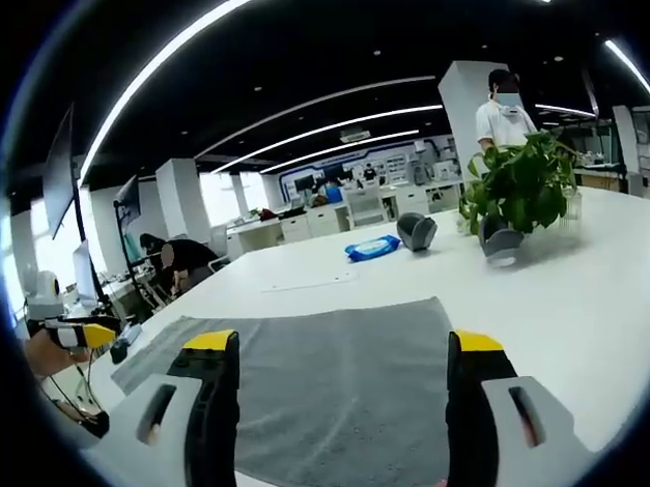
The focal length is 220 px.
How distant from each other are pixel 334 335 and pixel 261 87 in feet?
12.34

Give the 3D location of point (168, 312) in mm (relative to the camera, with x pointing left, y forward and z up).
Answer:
(573, 622, -254)

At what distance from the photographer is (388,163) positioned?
18.187 ft

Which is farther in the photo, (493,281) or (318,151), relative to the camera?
(318,151)

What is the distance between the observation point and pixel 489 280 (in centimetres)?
35.1

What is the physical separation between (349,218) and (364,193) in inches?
15.27

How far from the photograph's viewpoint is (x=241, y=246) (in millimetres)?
3298

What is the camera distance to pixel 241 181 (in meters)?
5.96

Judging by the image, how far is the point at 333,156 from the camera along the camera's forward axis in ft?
18.84

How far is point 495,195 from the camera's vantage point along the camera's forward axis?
421mm

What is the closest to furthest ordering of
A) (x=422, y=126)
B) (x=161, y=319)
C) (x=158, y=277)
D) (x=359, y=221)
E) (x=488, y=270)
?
1. (x=488, y=270)
2. (x=161, y=319)
3. (x=158, y=277)
4. (x=359, y=221)
5. (x=422, y=126)

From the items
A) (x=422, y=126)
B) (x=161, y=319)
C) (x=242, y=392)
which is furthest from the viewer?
(x=422, y=126)

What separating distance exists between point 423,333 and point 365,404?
0.490 ft

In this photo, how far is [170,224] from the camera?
4186 mm

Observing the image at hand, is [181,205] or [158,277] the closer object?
[158,277]

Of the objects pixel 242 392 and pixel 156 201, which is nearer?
pixel 242 392

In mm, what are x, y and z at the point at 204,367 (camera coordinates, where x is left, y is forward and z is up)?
(49, 69, -50)

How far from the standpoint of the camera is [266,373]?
0.29m

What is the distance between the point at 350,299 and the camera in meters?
0.47

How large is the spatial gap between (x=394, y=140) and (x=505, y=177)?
19.264 feet

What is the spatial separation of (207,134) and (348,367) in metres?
4.94

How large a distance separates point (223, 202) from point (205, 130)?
2454mm

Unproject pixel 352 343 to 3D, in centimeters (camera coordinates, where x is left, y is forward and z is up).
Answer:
(-4.3, 32.5, -16.1)
